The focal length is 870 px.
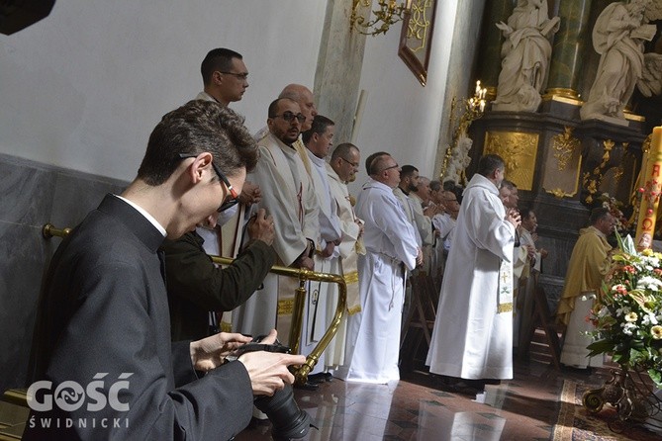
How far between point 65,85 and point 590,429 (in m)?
4.70

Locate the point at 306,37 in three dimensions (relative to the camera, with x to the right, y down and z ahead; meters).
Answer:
(-0.21, -1.53, 7.25)

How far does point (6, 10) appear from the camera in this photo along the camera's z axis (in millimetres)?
1229

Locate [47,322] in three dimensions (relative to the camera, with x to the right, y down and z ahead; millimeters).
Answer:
(-583, 210, 1785)

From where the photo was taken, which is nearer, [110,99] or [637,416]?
[110,99]

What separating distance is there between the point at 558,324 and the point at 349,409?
19.1ft

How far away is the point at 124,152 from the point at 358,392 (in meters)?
3.21

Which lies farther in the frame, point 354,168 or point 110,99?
point 354,168

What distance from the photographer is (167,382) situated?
1.81 meters

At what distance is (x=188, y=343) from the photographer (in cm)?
228

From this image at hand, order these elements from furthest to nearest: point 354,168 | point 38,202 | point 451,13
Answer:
1. point 451,13
2. point 354,168
3. point 38,202

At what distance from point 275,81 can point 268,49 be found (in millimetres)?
303

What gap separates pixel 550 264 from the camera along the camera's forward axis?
635 inches

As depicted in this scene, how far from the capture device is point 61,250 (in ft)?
5.99

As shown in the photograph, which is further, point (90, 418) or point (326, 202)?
point (326, 202)

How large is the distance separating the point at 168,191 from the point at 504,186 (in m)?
7.27

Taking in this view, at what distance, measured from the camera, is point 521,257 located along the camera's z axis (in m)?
11.3

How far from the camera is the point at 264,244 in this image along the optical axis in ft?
11.7

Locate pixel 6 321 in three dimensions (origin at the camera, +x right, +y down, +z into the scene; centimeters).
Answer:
(-129, 40, 346)

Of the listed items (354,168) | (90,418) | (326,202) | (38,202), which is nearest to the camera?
(90,418)

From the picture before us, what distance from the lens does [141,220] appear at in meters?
1.87

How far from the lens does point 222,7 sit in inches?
216

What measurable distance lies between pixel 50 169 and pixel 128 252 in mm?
2025
